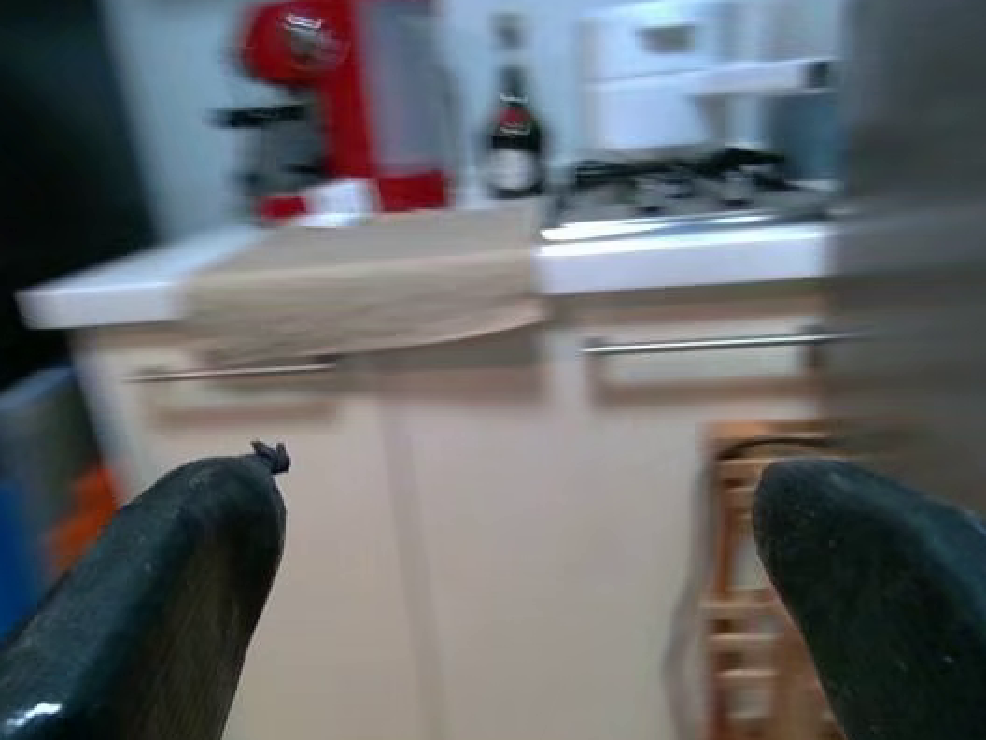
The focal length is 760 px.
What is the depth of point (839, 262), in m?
0.572
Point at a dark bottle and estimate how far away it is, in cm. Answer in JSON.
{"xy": [516, 170], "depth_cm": 102.5}
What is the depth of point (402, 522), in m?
0.762
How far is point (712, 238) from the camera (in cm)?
62.0
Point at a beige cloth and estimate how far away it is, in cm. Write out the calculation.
Location: (411, 279)
Opposite edges: (188, 304), (531, 265)
Size in pixels = √((531 - 188)² + (304 - 265)²) = 345 px
Actual size ≈ 30.8 cm
Depth = focal length · actual size / size in pixels = 760 · 30.8 / 345 = 67.8 cm
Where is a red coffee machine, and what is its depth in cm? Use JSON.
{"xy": [353, 49], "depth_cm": 90.6}
